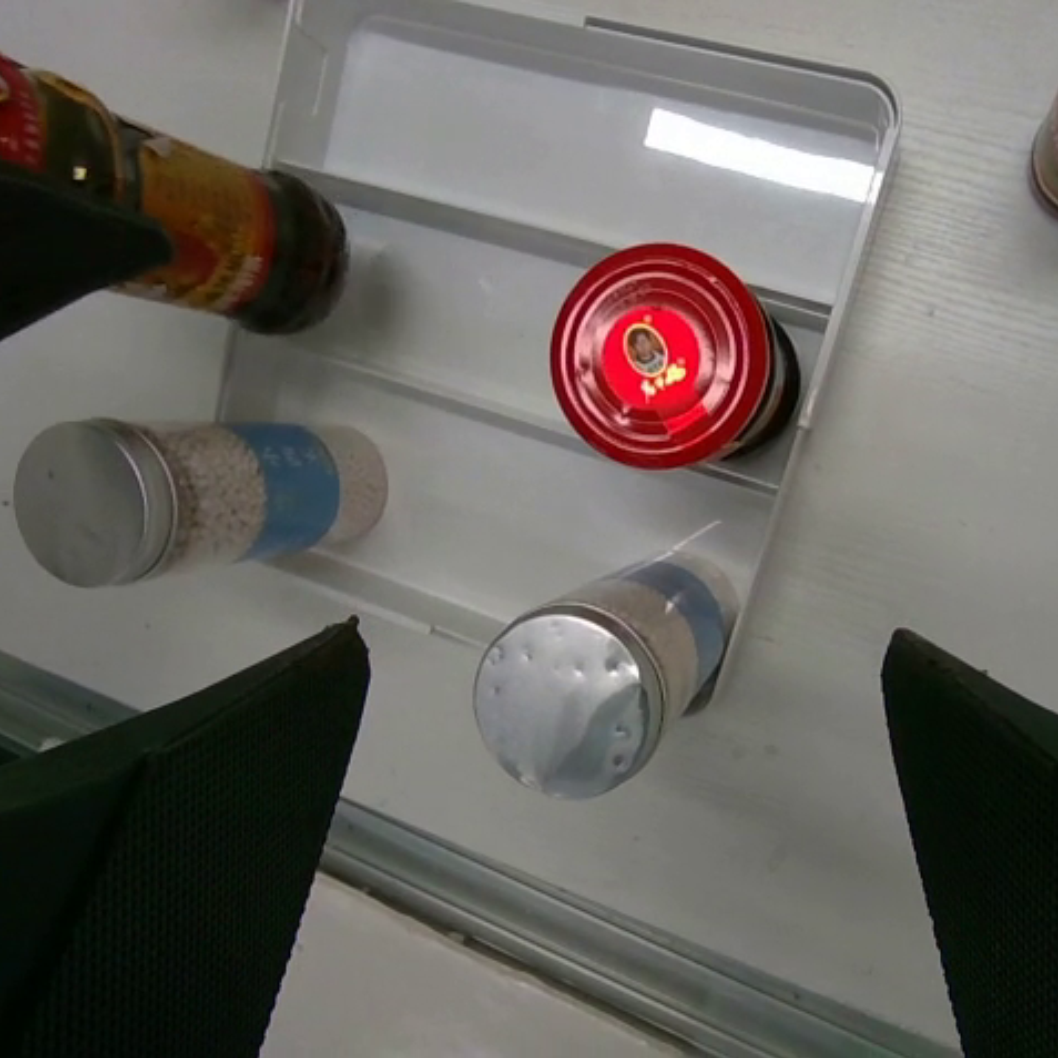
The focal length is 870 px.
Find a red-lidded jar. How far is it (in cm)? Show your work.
Position in the image: (675, 375)
Edges: (647, 244), (696, 465)
Span in pixels = √((696 - 647)² + (465 - 244)²) = 226 px
Actual span ≈ 6.6 cm
Distance = focal length × actual span / span in pixels = 870 × 6.6 / 226 = 25.4 cm
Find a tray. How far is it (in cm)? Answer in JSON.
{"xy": [493, 145], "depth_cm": 39.8}
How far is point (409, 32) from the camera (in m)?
0.399
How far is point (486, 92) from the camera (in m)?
0.396
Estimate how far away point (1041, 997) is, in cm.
8.7
